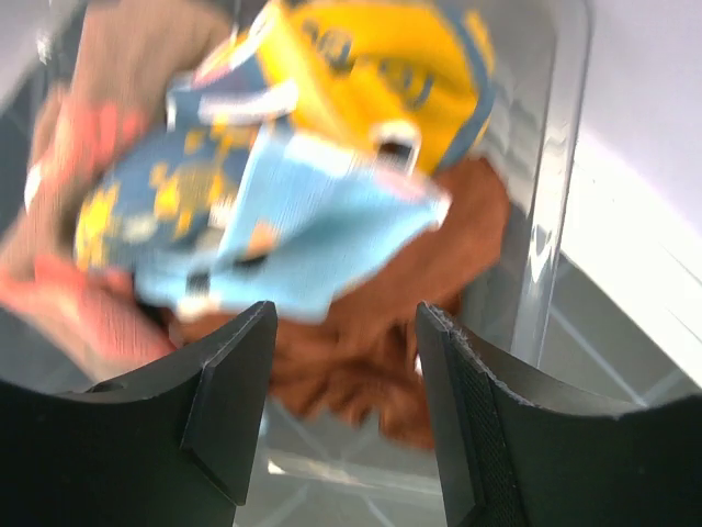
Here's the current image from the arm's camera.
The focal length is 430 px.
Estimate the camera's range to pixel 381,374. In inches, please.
10.9 inches
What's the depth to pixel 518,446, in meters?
0.063 meters
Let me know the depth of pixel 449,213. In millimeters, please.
249 millimeters
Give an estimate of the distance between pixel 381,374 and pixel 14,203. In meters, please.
0.335 meters
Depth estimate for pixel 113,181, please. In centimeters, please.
22.5 centimeters
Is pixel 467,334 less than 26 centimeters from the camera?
Yes
